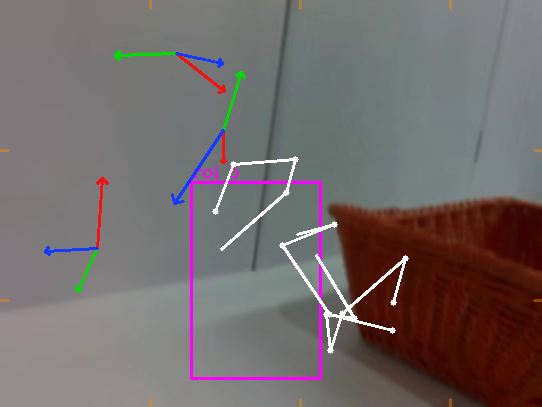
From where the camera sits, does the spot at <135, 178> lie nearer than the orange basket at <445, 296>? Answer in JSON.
{"result": false}
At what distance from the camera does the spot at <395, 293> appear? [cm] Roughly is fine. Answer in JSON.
{"result_cm": 40}
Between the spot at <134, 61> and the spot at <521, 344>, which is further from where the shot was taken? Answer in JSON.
{"result": "spot at <134, 61>"}
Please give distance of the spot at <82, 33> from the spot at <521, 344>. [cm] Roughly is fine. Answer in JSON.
{"result_cm": 37}
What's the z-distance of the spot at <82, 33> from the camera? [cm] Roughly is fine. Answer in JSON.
{"result_cm": 38}
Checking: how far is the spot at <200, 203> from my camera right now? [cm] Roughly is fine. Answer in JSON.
{"result_cm": 48}
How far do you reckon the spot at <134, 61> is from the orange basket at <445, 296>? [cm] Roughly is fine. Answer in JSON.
{"result_cm": 29}
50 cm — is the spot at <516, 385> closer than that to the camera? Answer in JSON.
{"result": true}
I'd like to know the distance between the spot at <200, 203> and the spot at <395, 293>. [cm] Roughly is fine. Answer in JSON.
{"result_cm": 19}
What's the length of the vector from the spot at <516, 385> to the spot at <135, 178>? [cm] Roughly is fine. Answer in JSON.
{"result_cm": 33}
